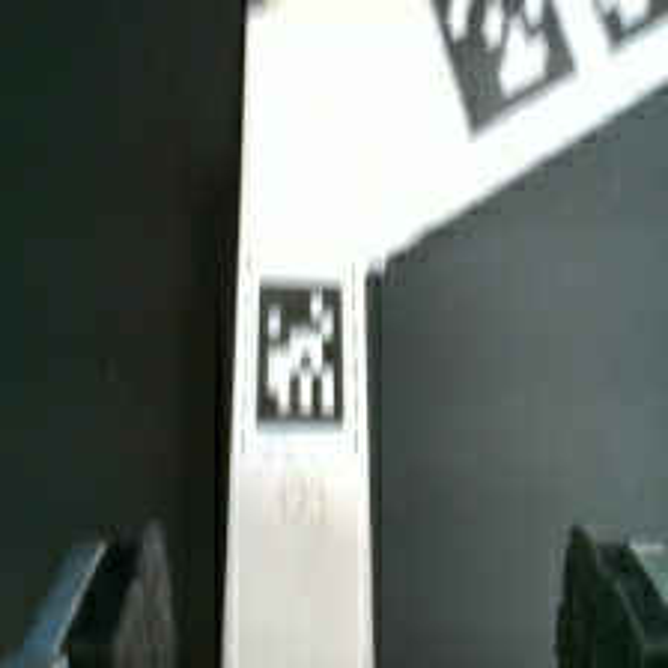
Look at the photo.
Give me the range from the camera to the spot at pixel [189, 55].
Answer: 14.6 cm
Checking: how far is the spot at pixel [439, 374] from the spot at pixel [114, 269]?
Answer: 9.4 cm
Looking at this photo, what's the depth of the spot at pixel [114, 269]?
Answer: 13.3 cm
